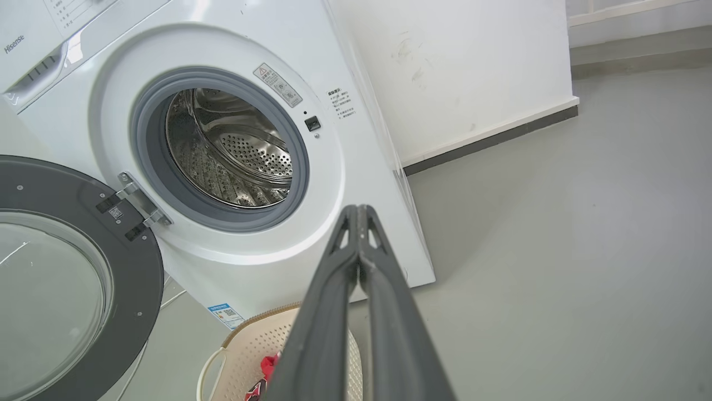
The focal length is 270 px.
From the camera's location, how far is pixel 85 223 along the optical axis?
0.485 metres

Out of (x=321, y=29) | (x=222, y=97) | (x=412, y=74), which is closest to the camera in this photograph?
(x=321, y=29)

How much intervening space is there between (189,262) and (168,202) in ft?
0.520

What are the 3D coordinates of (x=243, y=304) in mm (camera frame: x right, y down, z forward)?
(-297, 289, 736)

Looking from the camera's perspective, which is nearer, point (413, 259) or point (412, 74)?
point (413, 259)

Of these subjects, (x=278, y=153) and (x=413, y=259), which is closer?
(x=413, y=259)

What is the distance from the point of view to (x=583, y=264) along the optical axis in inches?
22.67

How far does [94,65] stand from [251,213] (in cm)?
37.1

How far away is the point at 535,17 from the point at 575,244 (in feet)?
2.389

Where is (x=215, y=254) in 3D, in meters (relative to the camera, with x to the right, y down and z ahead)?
(-0.331, 0.135, 0.653)

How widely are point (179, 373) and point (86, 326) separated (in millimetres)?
449

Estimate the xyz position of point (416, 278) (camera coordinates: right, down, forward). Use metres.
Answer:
(0.148, 0.193, 0.657)

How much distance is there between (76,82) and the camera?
436 millimetres

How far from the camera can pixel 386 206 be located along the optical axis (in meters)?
0.545

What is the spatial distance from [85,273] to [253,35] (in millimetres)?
511

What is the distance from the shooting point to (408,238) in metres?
0.590

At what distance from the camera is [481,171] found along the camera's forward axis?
991 millimetres

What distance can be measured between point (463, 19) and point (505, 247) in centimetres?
71.9

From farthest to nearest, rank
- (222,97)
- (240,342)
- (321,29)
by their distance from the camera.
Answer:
(222,97) > (240,342) > (321,29)

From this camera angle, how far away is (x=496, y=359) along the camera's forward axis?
0.507m

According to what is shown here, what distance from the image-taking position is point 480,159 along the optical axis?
105.9 centimetres

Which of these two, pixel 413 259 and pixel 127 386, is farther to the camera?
pixel 127 386

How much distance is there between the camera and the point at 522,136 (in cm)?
105.8
